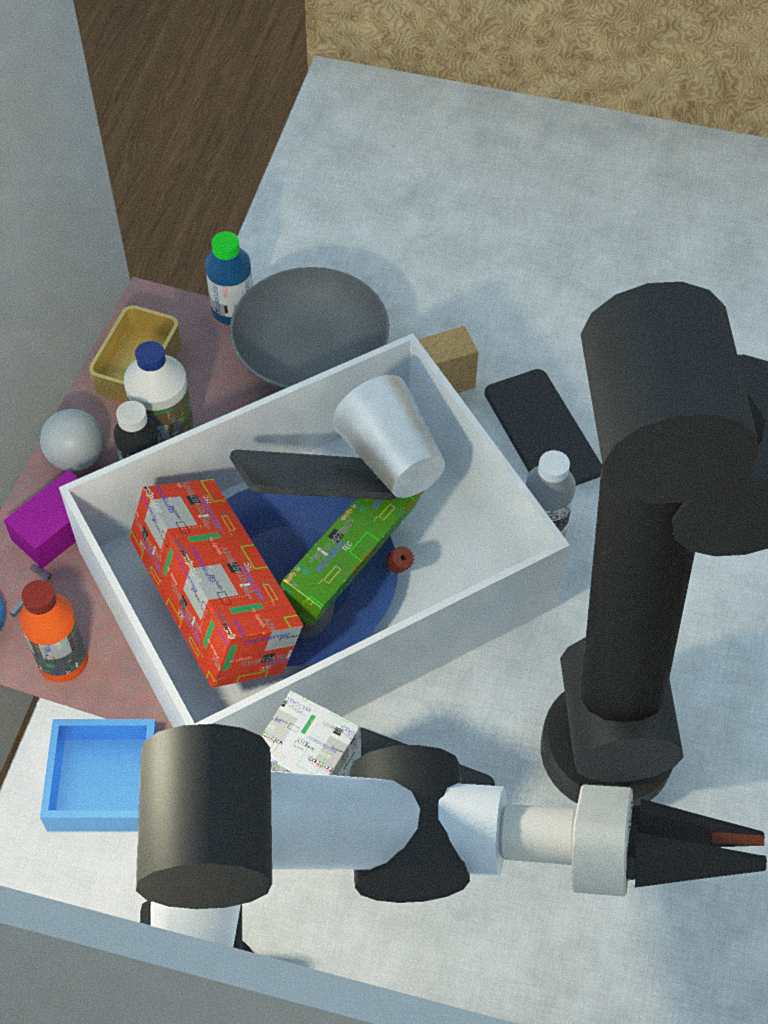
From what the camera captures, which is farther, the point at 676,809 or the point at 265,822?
the point at 676,809

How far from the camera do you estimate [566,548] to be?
55.76 inches

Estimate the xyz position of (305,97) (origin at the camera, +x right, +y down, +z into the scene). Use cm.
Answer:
(-10.2, -54.0, 192.8)

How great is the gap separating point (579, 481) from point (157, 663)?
51.5cm

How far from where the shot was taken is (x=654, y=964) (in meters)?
1.319

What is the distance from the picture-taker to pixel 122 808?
54.74 inches

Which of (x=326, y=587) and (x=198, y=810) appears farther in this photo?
(x=326, y=587)

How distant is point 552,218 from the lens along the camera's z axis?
1.813 meters

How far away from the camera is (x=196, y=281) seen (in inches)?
117.77

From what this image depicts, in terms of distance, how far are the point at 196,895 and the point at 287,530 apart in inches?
26.15

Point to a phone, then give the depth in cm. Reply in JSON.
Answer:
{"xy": [541, 423], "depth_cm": 163.3}

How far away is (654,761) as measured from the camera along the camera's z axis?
132.3cm

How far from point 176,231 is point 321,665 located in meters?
1.905

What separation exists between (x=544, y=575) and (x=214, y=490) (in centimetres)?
34.0

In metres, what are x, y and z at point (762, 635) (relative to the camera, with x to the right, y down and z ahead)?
(0.384, 0.125, 1.500)

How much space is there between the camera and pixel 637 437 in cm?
89.8

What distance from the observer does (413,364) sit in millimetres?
1574

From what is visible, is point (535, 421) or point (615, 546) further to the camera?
point (535, 421)
